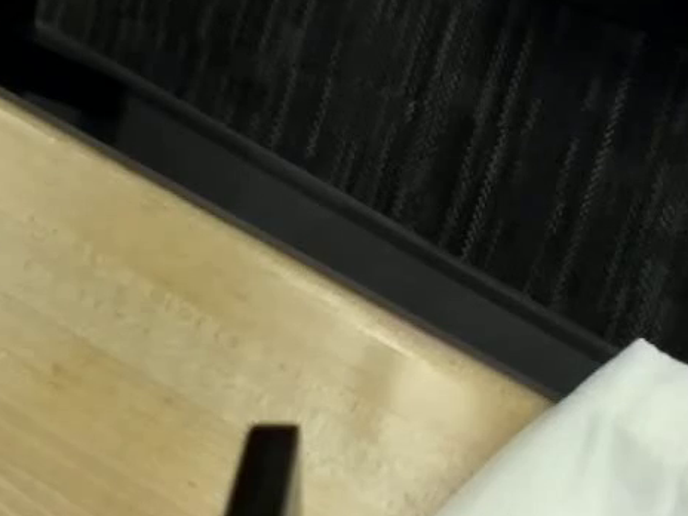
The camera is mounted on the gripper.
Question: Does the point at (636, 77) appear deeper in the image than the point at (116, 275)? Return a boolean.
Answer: True

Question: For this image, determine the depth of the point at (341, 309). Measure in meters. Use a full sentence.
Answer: The point at (341, 309) has a depth from the camera of 0.33 meters.

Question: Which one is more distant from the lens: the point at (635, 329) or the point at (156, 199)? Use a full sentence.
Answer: When the point at (635, 329) and the point at (156, 199) are compared by camera distance, the farther is the point at (635, 329).

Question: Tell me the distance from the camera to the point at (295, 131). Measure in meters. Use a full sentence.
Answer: The photo places the point at (295, 131) at a depth of 1.39 meters.

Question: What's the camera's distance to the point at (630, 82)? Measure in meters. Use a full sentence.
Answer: The distance from the camera to the point at (630, 82) is 1.28 meters.

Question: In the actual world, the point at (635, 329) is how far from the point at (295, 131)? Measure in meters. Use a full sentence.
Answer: The actual distance between the point at (635, 329) and the point at (295, 131) is close to 0.49 meters.

